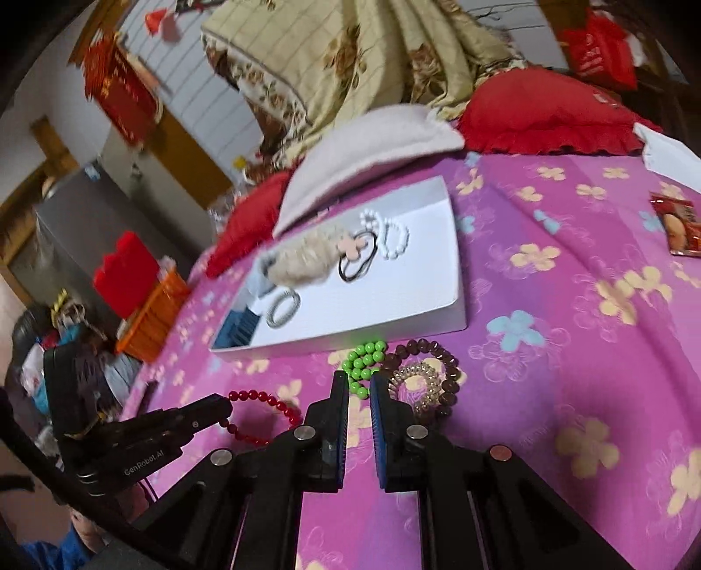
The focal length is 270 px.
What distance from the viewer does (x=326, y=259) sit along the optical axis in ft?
1.108

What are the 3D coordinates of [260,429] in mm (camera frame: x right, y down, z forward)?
(-93, 118, 243)

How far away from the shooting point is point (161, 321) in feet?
2.063

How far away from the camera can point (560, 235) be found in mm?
173

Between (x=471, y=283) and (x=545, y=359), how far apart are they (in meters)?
0.095

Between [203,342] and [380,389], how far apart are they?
1.549ft

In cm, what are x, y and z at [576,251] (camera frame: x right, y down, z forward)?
(18.1, -4.9, 16.0)

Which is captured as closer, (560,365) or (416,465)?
(416,465)

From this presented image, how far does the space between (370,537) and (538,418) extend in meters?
0.128

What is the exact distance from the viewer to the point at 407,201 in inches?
12.99

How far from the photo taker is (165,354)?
1.905ft

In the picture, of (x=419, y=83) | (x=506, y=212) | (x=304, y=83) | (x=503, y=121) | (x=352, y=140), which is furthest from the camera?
(x=304, y=83)

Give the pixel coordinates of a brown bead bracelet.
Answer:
(451,400)

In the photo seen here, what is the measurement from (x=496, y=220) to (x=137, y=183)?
7.095 feet

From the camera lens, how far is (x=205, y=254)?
0.949 meters

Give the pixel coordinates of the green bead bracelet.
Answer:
(364, 362)

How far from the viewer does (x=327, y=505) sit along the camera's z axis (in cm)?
15.9

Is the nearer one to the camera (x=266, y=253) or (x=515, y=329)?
(x=515, y=329)

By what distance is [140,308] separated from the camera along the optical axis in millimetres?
593

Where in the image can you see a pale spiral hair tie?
(416, 379)
